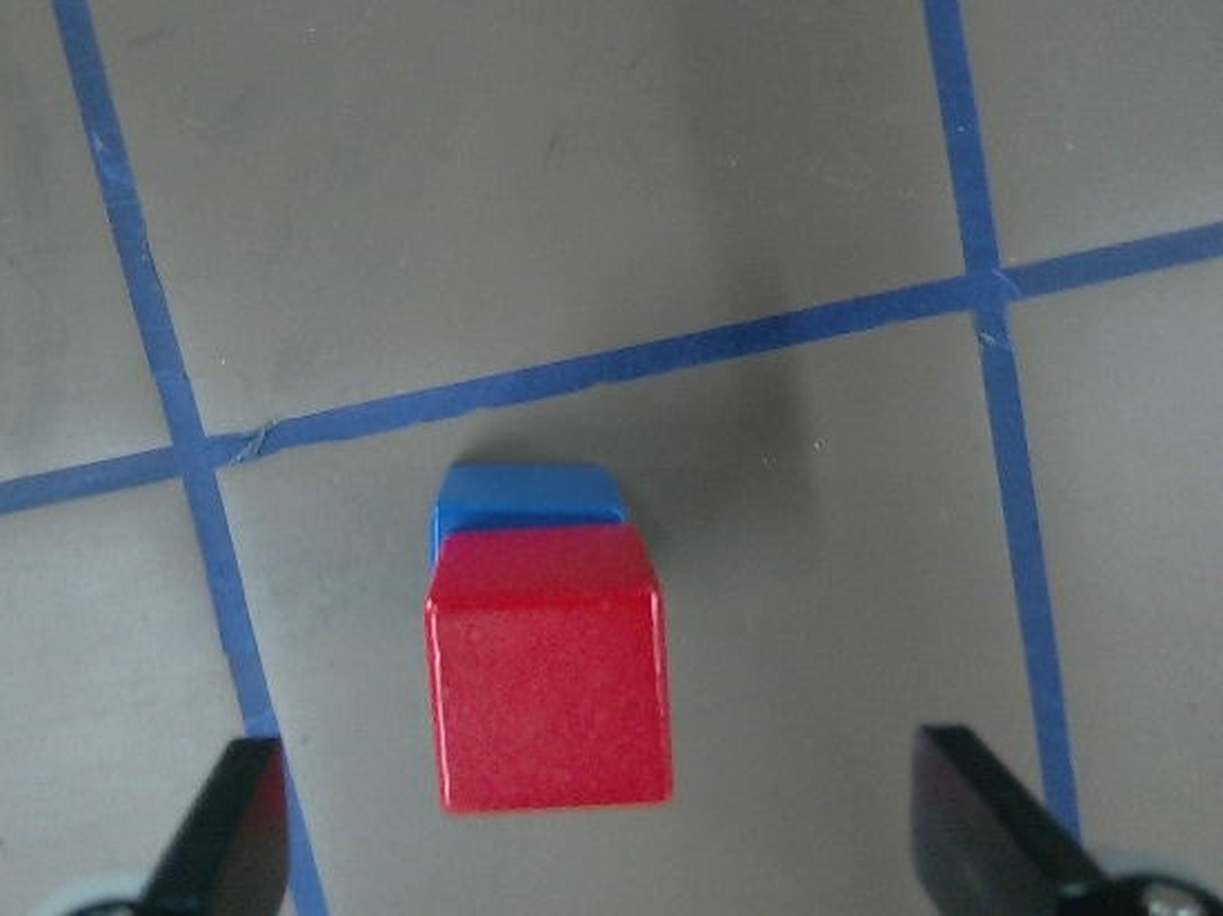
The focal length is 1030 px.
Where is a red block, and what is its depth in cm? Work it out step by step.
Position in the image: (548, 670)
Edges: (540, 531), (554, 806)
Size in the image = √((554 − 540)² + (806 − 531)²) = 275 px
Real size ≈ 6.2 cm
Depth = focal length × real size / size in the image = 1030 × 6.2 / 275 = 23.2 cm
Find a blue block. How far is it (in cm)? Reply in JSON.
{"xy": [483, 494], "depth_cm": 27.3}
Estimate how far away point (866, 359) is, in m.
0.301
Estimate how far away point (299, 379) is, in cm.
30.4
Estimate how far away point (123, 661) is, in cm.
31.7
